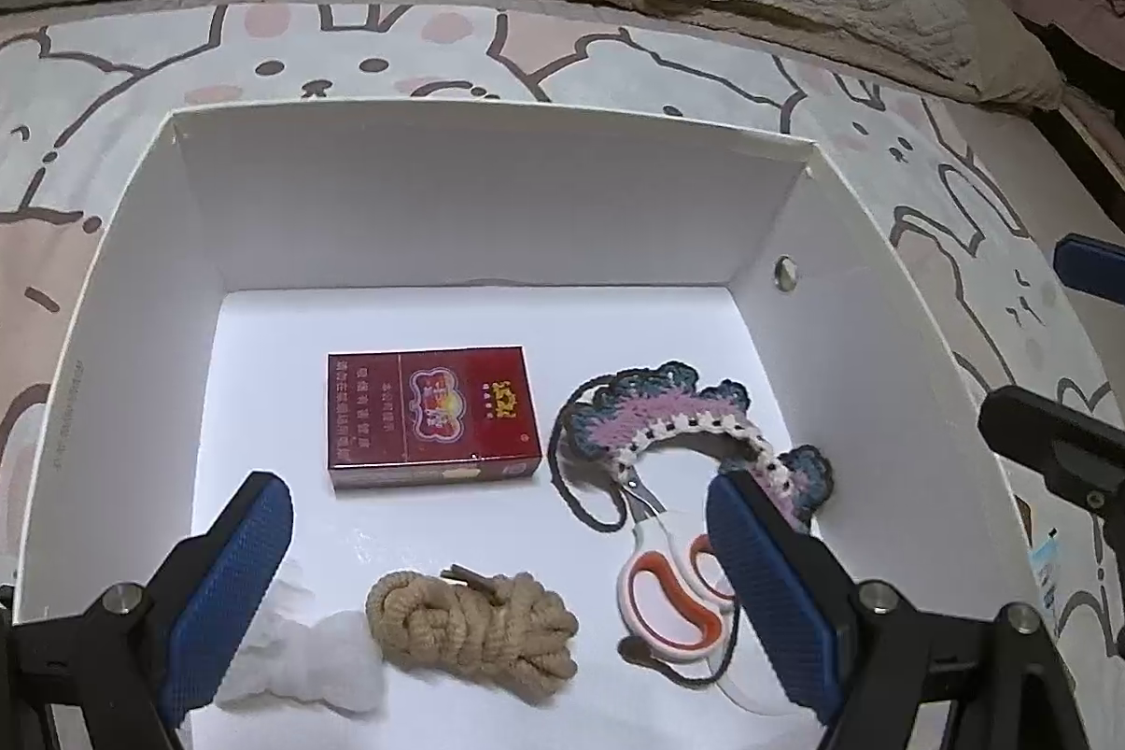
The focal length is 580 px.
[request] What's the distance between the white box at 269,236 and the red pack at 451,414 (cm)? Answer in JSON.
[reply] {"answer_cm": 12.0}
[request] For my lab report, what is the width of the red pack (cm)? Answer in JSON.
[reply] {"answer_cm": 5.7}
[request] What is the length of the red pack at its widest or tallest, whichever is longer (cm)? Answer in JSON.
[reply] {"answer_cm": 8.6}
